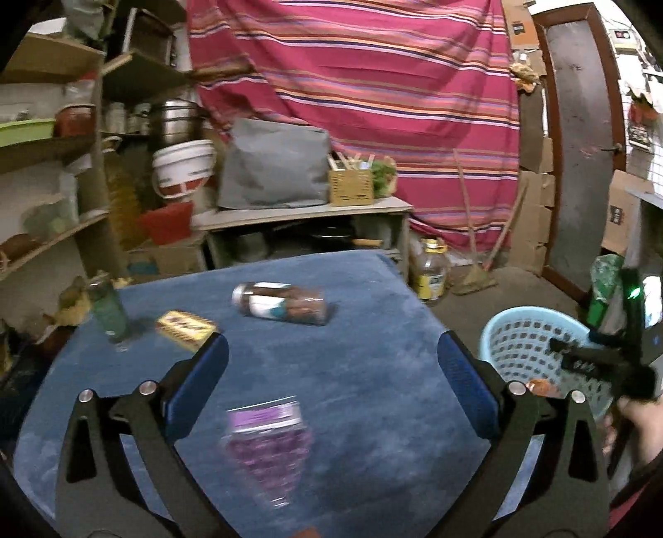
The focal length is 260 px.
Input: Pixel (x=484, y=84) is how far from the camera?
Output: Roughly 105.1 cm
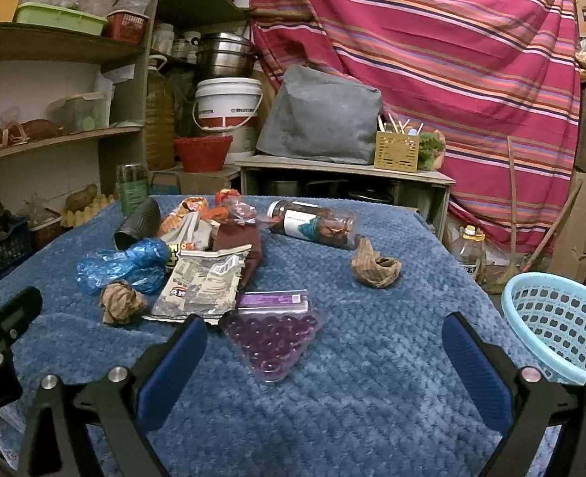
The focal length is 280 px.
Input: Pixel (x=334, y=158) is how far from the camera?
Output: Roughly 100.9 cm
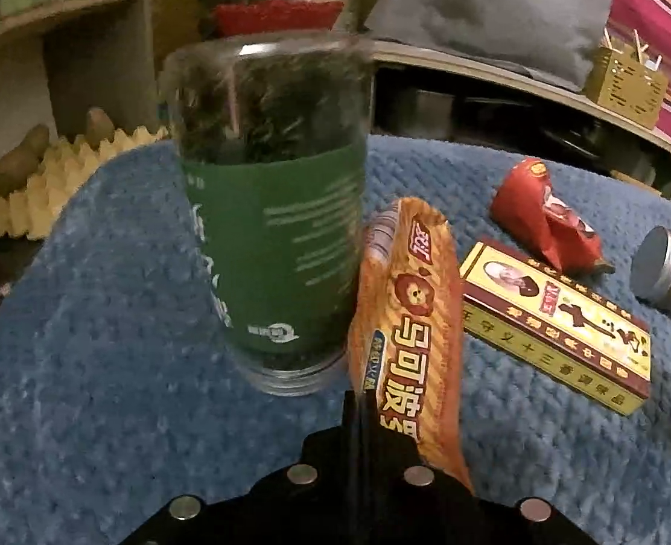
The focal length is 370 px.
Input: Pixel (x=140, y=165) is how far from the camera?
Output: Roughly 28.7 cm
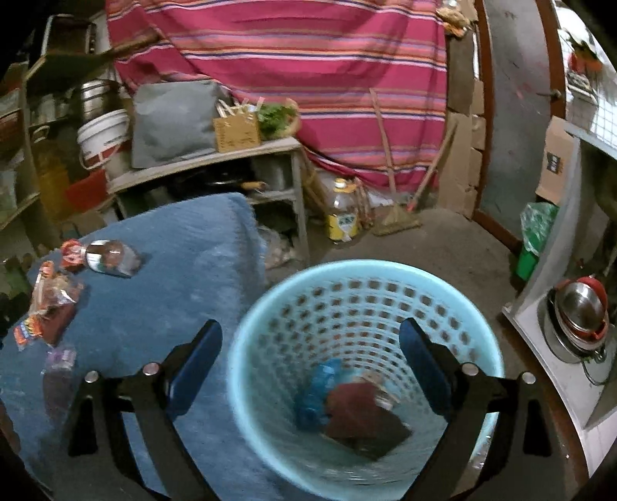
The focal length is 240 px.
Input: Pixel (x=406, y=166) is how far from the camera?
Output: Roughly 129.3 cm
